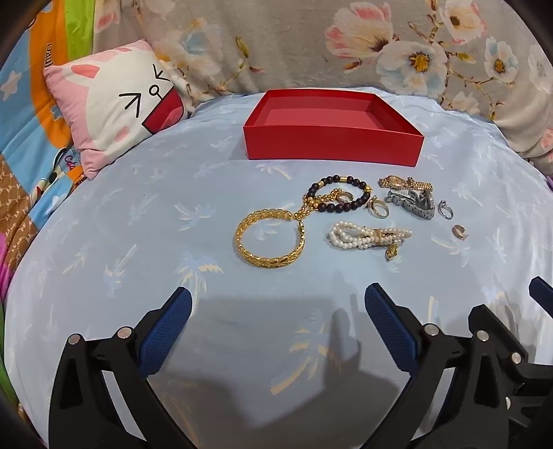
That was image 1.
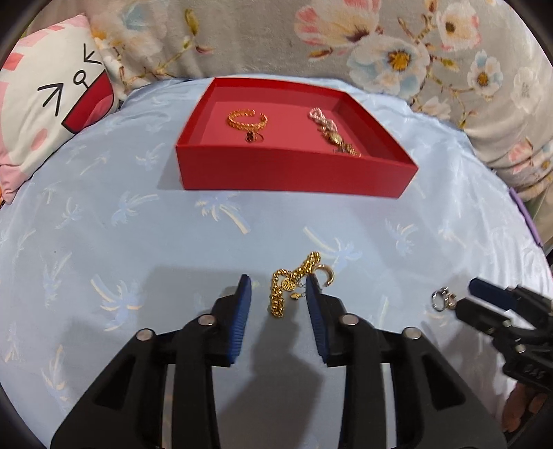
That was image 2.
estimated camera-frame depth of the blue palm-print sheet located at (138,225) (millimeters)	152
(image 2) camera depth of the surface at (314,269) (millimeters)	150
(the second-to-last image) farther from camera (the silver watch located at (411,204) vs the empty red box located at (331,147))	empty red box
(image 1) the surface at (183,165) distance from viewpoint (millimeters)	285
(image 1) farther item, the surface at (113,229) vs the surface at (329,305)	surface at (113,229)
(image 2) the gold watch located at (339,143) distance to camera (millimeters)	271
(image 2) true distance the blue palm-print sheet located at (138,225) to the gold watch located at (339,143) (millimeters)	261
